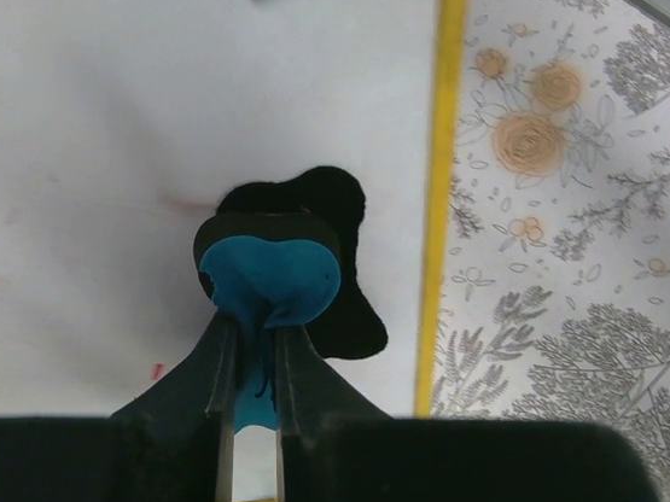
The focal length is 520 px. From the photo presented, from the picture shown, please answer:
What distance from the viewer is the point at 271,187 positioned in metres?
0.131

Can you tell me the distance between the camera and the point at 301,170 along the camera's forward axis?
12.9 centimetres

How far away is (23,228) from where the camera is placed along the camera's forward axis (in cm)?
13.6

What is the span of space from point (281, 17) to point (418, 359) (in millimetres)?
121

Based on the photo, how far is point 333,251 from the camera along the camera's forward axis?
0.396 feet

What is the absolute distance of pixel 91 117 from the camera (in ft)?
0.375

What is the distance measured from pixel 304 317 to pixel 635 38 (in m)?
0.311

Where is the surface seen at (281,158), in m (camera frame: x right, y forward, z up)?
(-0.013, 0.126, 0.022)

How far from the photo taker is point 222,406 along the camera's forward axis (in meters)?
0.080

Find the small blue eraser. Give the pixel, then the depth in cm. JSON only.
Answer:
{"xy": [273, 276], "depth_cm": 12.1}

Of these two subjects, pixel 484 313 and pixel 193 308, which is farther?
pixel 484 313

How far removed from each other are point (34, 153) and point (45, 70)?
0.077ft

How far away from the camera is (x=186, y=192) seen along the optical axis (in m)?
0.131

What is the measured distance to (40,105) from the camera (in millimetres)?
111

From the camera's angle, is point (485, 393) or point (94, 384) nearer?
point (94, 384)

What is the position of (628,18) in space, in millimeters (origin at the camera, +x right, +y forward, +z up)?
(174, 335, 140)

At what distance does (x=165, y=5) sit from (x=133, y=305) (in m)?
0.096

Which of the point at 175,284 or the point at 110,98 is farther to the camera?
the point at 175,284
